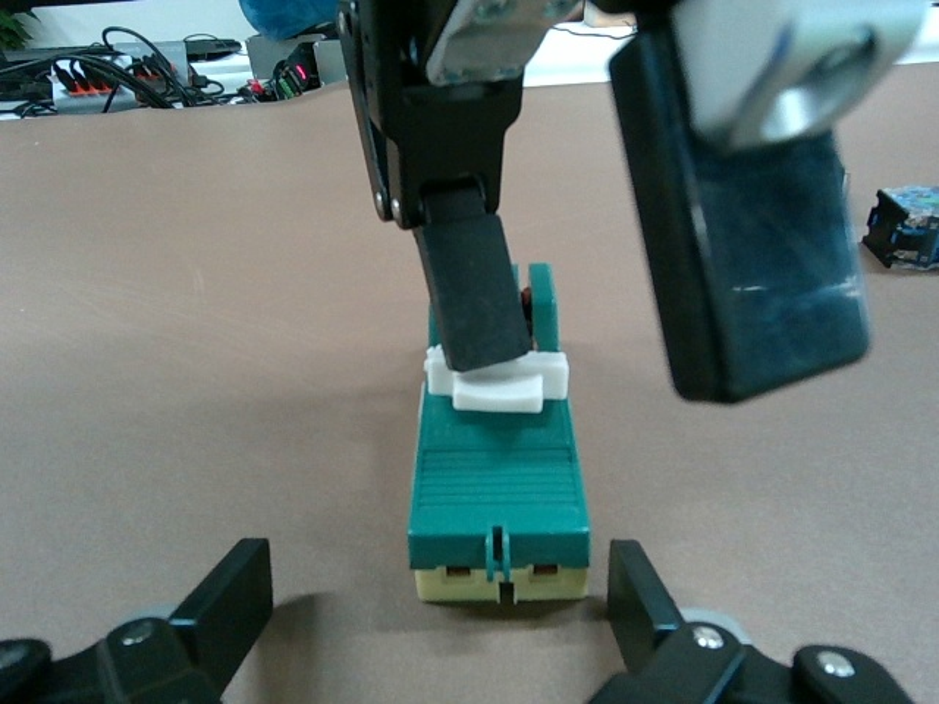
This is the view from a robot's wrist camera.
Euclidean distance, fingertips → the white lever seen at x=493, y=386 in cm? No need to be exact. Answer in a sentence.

The white lever seen at x=493, y=386 is 6 centimeters away.

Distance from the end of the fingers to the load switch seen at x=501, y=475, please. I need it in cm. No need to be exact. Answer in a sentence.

The fingertips are 4 centimeters from the load switch seen at x=501, y=475.

